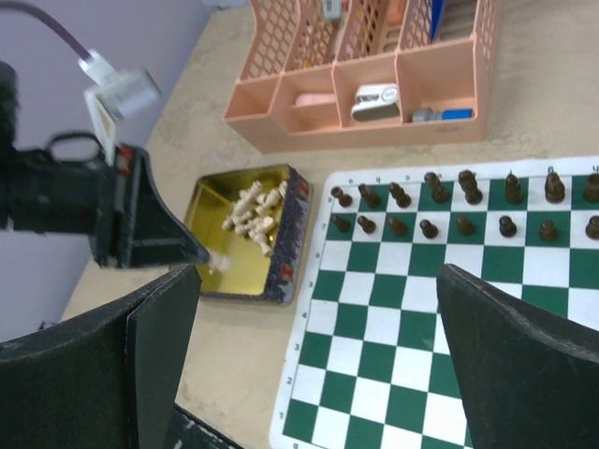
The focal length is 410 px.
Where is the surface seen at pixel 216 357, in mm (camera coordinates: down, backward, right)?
(170, -520, -105)

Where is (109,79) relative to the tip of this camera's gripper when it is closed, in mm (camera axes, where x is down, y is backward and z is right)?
(-123, -155, -145)

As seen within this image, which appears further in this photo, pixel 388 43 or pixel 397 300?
pixel 388 43

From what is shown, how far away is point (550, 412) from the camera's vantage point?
2.88 inches

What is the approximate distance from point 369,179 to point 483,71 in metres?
0.171

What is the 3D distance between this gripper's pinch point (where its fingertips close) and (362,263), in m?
0.316

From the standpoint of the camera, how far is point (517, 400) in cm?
8.6

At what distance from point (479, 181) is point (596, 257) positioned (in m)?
0.131

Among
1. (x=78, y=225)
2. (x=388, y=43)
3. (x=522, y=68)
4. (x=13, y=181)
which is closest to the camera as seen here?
(x=13, y=181)

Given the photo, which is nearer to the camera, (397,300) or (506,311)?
(506,311)

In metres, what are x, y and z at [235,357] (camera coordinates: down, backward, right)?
(0.165, -0.505, -0.079)

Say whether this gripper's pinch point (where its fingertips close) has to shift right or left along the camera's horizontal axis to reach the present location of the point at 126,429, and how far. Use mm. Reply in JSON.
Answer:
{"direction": "left", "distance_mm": 47}

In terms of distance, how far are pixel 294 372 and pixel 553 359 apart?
407mm

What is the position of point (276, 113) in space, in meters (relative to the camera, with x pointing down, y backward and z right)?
(-0.141, -0.524, -0.029)

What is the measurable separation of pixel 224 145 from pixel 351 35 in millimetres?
276

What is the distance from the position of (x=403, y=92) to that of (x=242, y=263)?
296mm

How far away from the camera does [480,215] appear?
1.328 ft

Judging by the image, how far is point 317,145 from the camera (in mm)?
552

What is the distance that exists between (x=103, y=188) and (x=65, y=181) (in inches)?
1.09

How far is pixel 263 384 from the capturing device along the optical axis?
18.41 inches

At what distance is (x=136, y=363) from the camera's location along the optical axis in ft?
0.331

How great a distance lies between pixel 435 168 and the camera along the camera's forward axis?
45.4cm

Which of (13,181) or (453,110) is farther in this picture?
(453,110)

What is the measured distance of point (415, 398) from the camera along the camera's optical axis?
0.373 metres

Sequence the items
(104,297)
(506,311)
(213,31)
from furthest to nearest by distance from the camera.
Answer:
(213,31) → (104,297) → (506,311)

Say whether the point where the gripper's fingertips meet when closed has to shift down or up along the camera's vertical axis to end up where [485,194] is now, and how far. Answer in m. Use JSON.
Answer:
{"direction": "up", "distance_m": 0.049}

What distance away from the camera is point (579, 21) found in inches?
16.97
